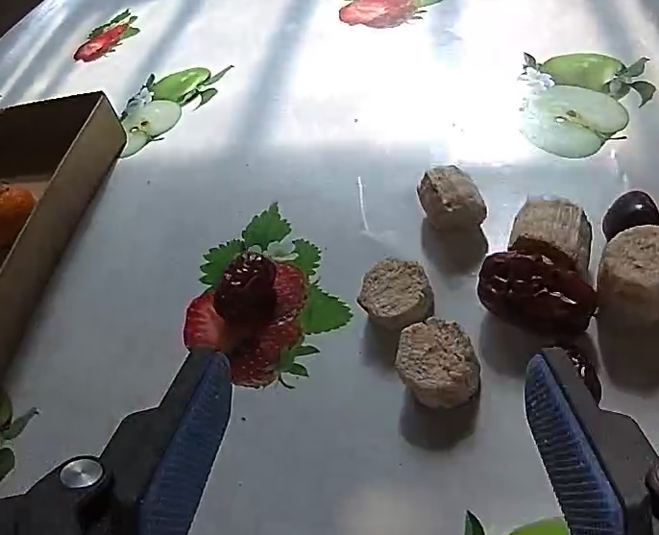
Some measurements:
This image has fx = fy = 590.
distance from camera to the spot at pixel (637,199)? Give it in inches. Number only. 8.1
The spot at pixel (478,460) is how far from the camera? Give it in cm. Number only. 18.5
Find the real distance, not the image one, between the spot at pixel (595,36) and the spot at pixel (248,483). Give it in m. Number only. 0.302
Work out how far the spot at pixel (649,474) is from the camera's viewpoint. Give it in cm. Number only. 7.2
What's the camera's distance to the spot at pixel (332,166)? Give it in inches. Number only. 11.4
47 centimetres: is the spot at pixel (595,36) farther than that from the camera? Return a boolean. false
